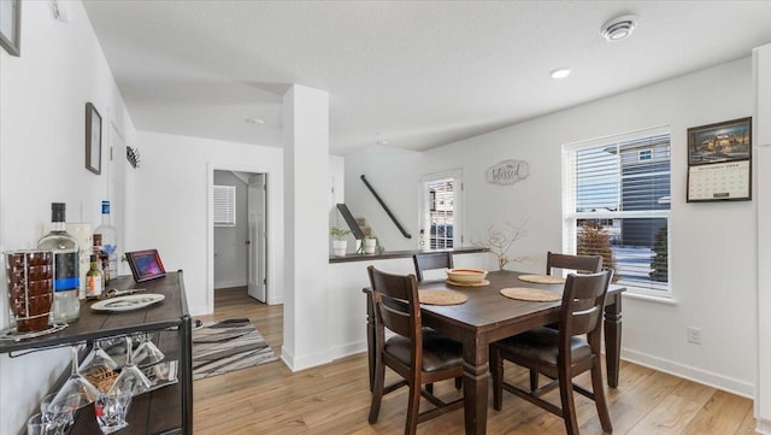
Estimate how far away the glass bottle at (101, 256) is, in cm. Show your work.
Edge pixels: (93, 234), (109, 282)
Actual span ≈ 23.0 cm
Span in the image = √((109 − 93)² + (282 − 234)²) = 51 px
Focal length ≈ 340 px
Depth = focal length × actual span / span in the image = 340 × 23.0 / 51 = 153.3 cm
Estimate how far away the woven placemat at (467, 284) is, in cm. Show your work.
Edge pixels: (445, 283), (490, 283)
Actual span ≈ 32.7 cm
Span in the image = 490 − 445 = 45 px
Depth = focal length × actual span / span in the image = 340 × 32.7 / 45 = 247.1 cm
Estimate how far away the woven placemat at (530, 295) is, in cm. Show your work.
Edge pixels: (499, 292), (561, 296)
Actual span ≈ 39.2 cm
Span in the image = √((561 − 499)² + (296 − 292)²) = 62 px
Depth = focal length × actual span / span in the image = 340 × 39.2 / 62 = 215.0 cm
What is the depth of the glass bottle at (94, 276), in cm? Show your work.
Edge pixels: (94, 254), (94, 298)
Actual span ≈ 17.2 cm
Span in the image = 298 − 254 = 44 px
Depth = focal length × actual span / span in the image = 340 × 17.2 / 44 = 132.9 cm
